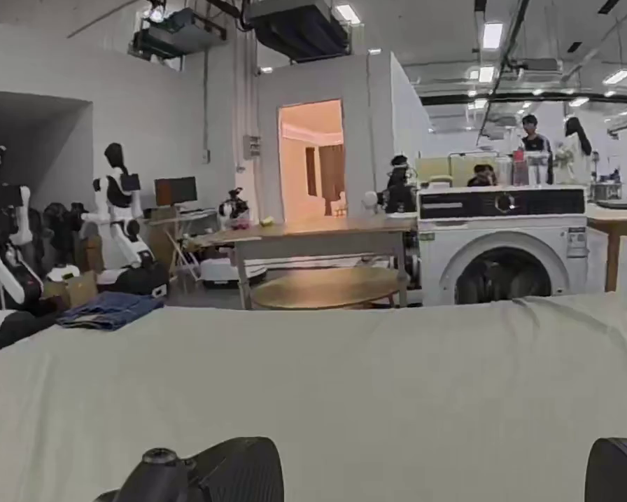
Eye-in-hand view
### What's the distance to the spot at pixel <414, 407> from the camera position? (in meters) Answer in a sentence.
I'd say 0.50 m.

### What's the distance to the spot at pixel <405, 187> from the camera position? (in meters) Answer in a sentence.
I'd say 2.69 m.

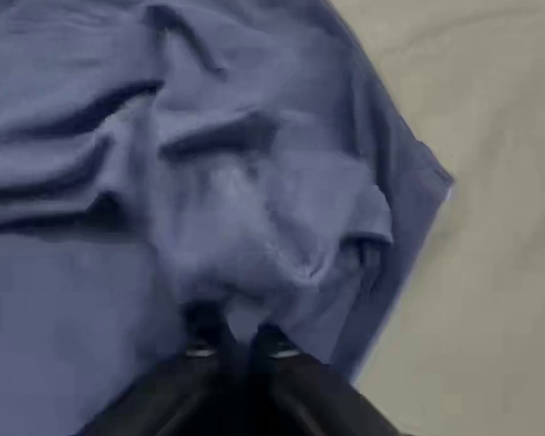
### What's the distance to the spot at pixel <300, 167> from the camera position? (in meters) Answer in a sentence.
I'd say 0.18 m.

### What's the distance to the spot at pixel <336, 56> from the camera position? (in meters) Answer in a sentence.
I'd say 0.20 m.

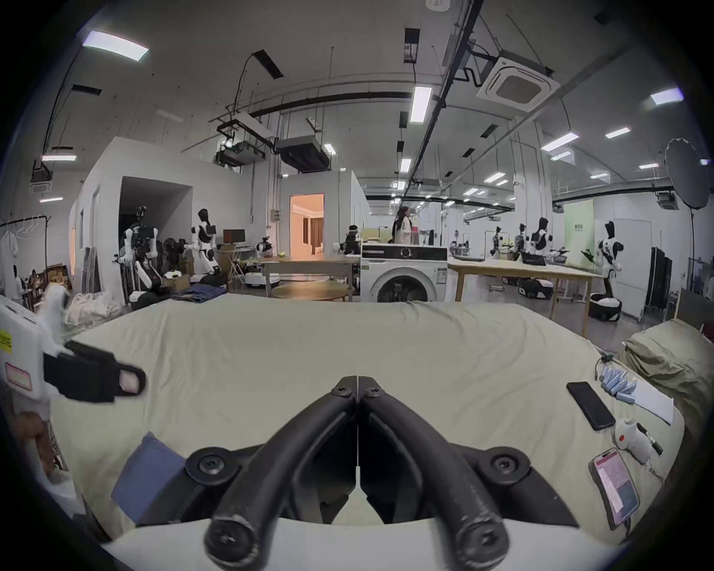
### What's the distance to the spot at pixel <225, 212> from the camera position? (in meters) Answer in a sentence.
I'd say 4.81 m.

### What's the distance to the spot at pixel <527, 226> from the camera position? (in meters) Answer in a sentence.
I'd say 4.63 m.

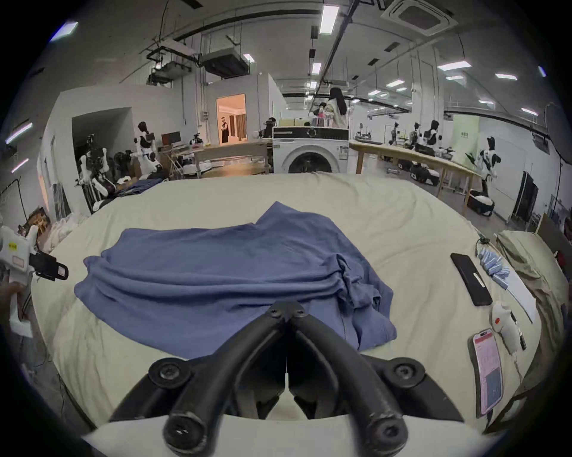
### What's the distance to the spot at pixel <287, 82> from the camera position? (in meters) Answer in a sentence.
I'd say 5.88 m.

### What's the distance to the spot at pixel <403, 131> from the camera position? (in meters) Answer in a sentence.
I'd say 4.59 m.

